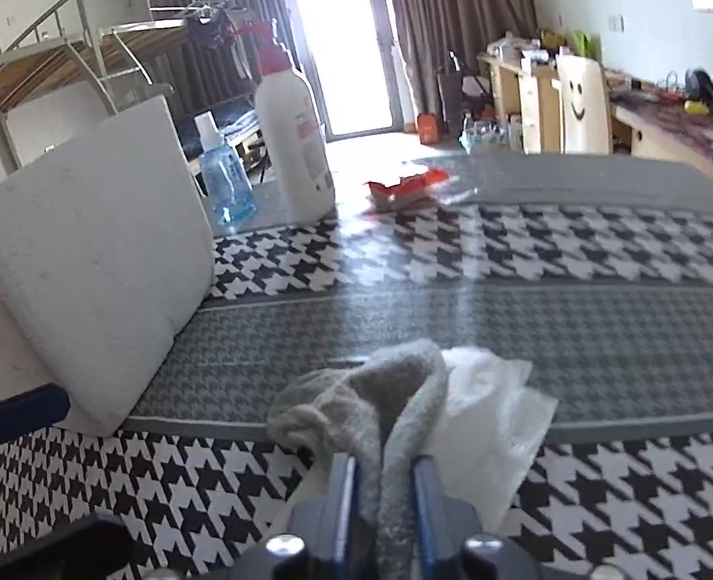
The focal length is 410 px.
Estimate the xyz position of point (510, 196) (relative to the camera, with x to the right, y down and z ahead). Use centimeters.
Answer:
(13.9, -9.0, 35.5)

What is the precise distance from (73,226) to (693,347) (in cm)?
34.8

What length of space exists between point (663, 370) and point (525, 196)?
228mm

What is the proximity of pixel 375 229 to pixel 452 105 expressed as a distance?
3.055 meters

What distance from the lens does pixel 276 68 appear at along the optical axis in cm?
31.8

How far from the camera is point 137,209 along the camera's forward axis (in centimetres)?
23.7

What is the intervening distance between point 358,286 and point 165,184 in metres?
0.156

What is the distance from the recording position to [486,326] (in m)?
0.216

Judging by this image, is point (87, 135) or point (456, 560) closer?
point (456, 560)

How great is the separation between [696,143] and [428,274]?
0.620 m

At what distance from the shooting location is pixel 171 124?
0.261 metres

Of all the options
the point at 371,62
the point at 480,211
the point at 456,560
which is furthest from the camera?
the point at 371,62

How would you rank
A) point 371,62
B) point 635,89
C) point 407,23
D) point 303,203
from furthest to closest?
point 371,62
point 407,23
point 635,89
point 303,203

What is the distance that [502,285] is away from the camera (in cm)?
24.6

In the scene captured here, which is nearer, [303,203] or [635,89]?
[303,203]

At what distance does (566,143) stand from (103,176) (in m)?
1.303

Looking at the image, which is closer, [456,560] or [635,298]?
[456,560]

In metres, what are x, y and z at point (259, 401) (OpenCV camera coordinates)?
(-0.052, 0.058, 0.208)

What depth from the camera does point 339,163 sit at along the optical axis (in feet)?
10.398

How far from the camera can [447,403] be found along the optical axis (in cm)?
14.7

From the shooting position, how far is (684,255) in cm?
23.7

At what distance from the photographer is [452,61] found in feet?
9.051

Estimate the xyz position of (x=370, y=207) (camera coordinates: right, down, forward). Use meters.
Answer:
(0.013, -0.080, 0.387)
